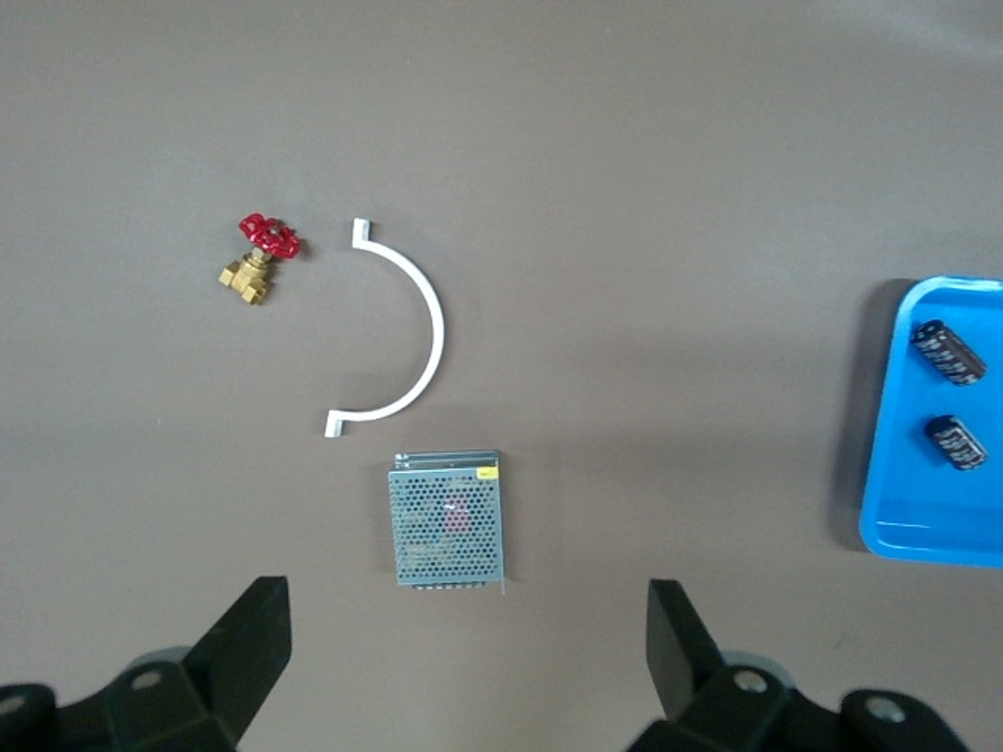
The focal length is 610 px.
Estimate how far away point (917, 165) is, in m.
0.54
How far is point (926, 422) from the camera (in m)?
0.57
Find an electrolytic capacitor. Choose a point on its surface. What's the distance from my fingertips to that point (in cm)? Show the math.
Where the fingertips would meet: at (468, 612), depth ≈ 16.4 cm
Electrolytic capacitor: at (934, 340), depth ≈ 53.3 cm
Ahead = object depth − fingertip depth = 53.3 − 16.4 = 36.9 cm
Right of the fingertips ≈ 39.0 cm
Down from the fingertips ≈ -9.9 cm
Distance = √(ahead² + right² + down²) = √(36.9² + 39.0² + (-9.9)²) = 54.6 cm
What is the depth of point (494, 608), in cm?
60.2
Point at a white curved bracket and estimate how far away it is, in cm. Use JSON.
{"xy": [361, 231], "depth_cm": 52.8}
